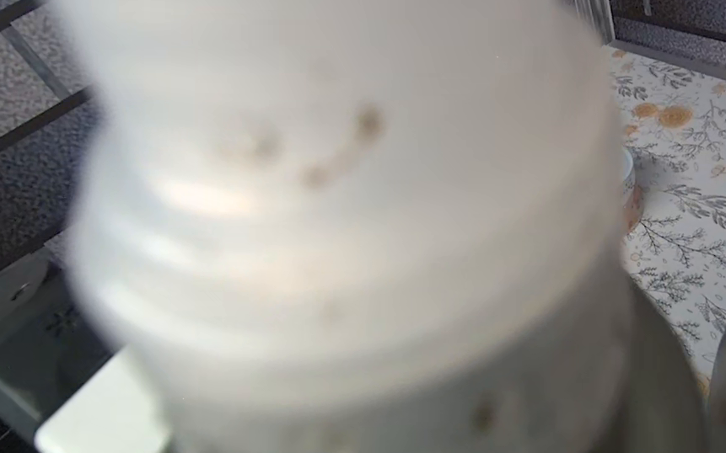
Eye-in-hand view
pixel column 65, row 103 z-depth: 60.9 cm
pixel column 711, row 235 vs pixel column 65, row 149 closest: pixel column 711, row 235
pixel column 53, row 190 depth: 64.0 cm
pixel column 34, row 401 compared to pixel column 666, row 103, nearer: pixel column 34, row 401
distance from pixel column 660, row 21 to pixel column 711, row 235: 36.6 cm
